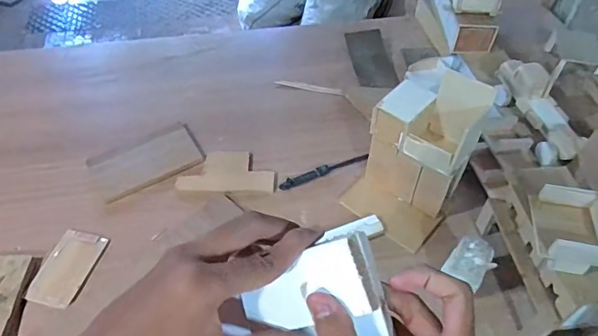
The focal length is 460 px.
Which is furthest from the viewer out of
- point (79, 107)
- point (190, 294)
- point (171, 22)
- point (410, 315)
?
point (171, 22)

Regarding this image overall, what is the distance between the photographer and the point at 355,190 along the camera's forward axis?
93.7 centimetres

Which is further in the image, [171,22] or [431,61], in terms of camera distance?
[171,22]

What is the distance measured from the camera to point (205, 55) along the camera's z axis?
4.113ft

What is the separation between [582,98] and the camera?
1.10 metres

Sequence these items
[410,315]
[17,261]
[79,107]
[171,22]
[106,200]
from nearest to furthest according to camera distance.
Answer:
[410,315] → [17,261] → [106,200] → [79,107] → [171,22]

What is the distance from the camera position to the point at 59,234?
880 mm

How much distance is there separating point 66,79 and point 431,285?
3.735ft

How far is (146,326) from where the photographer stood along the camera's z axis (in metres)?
0.24

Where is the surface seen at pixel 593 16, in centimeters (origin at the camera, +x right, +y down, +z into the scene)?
(88.0, -45.4, 138.0)

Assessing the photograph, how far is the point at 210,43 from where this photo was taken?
1308 millimetres

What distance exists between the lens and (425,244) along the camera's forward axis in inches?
33.78

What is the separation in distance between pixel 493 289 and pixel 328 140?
0.45 metres

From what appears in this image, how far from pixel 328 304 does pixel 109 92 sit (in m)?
1.00

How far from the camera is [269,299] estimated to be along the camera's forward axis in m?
0.29

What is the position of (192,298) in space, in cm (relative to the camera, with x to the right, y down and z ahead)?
(-5.5, 6.7, 23.7)

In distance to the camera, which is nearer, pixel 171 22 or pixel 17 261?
pixel 17 261

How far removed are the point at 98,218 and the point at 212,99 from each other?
38.6cm

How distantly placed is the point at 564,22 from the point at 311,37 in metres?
0.82

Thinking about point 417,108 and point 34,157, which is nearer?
point 417,108

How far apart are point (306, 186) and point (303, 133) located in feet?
0.50

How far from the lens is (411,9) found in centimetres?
142.1

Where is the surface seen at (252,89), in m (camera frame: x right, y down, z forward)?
(-0.116, -0.196, 1.155)
